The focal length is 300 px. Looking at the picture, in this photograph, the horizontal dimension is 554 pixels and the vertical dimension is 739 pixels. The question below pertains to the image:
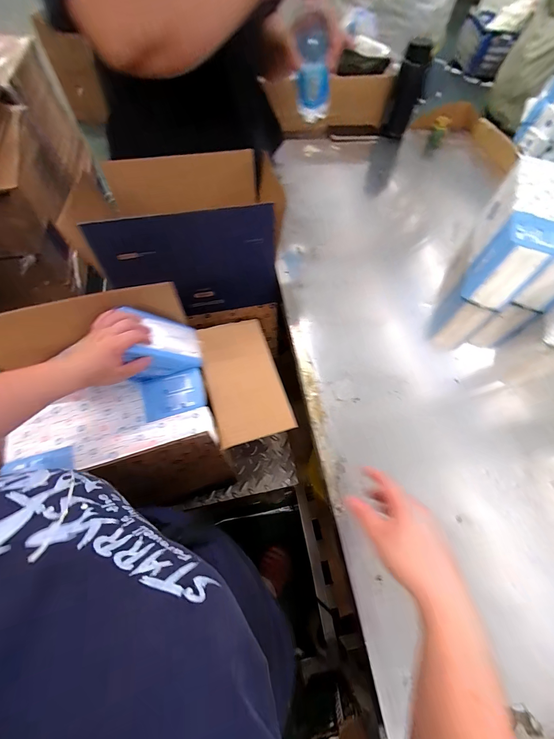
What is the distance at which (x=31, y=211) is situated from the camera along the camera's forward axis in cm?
111.1

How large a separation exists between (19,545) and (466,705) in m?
0.34

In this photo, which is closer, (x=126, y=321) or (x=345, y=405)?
(x=126, y=321)

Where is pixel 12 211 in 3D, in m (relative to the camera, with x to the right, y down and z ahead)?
(-1.018, -0.610, 1.142)

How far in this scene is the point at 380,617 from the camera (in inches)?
16.02

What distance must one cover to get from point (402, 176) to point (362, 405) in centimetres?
106.1

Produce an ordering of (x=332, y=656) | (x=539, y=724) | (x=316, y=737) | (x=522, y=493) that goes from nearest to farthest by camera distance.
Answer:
(x=539, y=724) → (x=522, y=493) → (x=316, y=737) → (x=332, y=656)

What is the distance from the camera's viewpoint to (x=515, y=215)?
59.5cm

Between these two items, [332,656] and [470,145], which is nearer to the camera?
[332,656]

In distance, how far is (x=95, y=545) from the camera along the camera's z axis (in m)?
0.20

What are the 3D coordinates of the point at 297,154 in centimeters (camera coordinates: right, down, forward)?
(7.3, -74.3, 102.5)

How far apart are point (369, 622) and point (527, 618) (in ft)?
0.72

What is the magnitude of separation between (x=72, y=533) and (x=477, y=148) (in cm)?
147.4

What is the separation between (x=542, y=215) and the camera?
0.58 meters

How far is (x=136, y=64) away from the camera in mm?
515

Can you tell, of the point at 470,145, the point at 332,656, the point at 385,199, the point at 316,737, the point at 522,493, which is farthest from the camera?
the point at 385,199

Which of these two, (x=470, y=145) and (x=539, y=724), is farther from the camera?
(x=470, y=145)

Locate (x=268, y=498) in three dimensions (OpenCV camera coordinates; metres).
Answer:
(-0.030, 0.475, 1.089)

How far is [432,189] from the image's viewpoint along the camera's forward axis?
1.18 m

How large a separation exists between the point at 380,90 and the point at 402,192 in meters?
0.37

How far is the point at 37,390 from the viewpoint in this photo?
411mm

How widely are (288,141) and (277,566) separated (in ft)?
4.90

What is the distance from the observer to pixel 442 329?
0.77 metres
